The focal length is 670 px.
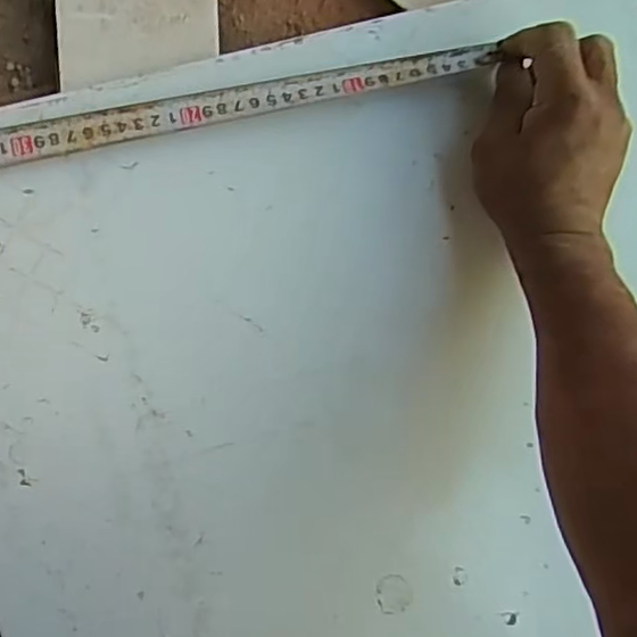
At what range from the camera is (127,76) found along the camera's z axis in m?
0.394

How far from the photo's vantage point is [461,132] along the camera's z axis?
17.45 inches

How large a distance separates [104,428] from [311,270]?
0.160 meters

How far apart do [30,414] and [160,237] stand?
13.3 centimetres

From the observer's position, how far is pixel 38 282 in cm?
37.9

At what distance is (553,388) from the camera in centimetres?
37.8

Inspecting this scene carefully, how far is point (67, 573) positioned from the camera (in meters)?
0.391

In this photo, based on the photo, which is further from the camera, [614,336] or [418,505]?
[418,505]

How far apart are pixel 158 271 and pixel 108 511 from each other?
150mm

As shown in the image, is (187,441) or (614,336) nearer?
(614,336)

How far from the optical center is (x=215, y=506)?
1.350 ft

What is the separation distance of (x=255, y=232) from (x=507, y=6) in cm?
21.7

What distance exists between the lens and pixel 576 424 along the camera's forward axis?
36.2 centimetres

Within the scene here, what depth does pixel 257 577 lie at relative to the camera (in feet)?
1.372

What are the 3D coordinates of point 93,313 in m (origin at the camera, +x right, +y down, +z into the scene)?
(-0.136, -0.003, 0.389)

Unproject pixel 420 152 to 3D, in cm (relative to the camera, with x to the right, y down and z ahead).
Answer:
(6.1, -10.4, 43.8)

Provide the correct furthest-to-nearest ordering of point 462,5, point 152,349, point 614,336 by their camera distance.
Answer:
point 462,5 → point 152,349 → point 614,336

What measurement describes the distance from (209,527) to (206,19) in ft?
1.030

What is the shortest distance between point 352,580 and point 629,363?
21.2 cm

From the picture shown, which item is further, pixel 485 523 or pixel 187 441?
pixel 485 523

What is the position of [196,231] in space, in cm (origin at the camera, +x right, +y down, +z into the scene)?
(-7.6, -5.3, 40.3)

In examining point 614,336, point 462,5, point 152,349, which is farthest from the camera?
point 462,5

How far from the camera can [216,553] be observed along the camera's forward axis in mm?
413
